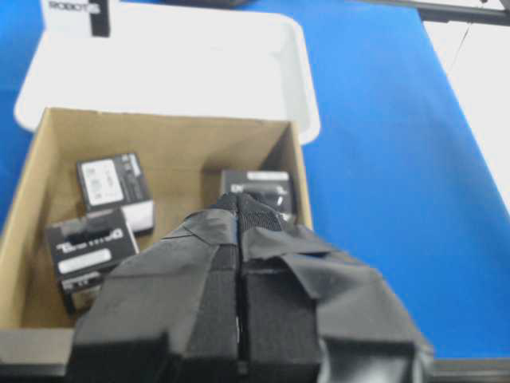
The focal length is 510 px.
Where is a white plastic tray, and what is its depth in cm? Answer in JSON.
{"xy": [184, 72], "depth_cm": 54.5}
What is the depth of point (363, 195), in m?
0.461
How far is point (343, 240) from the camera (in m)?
0.424
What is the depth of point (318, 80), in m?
0.564
